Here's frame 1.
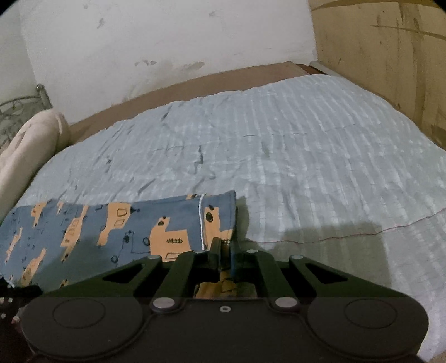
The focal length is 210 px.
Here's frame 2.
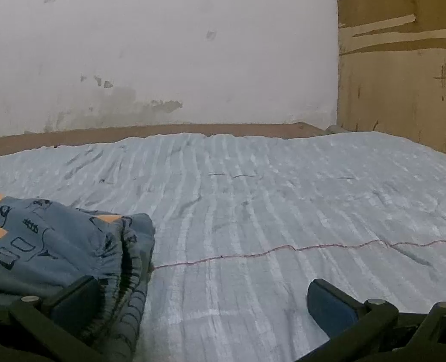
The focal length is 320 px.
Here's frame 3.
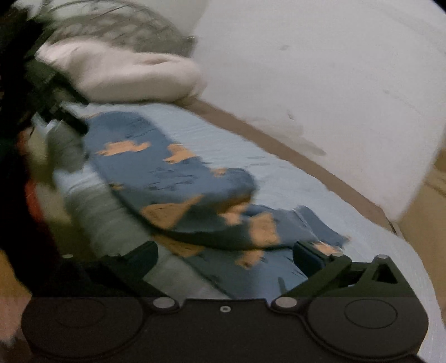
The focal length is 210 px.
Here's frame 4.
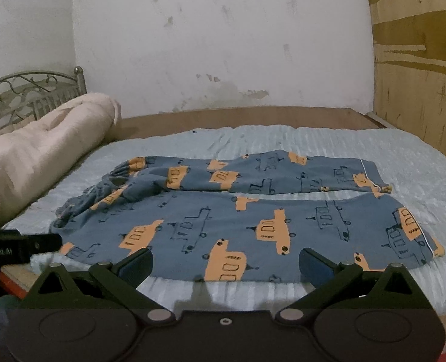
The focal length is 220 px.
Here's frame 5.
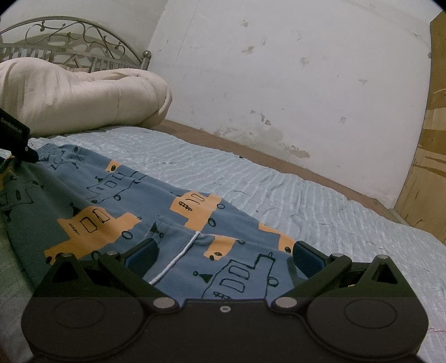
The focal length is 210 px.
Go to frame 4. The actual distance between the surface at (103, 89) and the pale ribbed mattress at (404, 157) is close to 209.8 cm.
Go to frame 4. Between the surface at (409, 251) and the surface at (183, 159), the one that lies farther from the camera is the surface at (183, 159).
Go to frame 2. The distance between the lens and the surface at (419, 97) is 84.6 cm.
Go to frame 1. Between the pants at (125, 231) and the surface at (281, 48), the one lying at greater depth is the surface at (281, 48).
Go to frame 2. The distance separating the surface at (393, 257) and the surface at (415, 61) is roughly 92.0 cm.
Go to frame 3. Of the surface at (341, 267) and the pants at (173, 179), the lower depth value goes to the surface at (341, 267).
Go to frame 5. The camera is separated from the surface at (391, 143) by 107.5 cm.
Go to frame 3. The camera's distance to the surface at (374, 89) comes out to 104.2 cm.
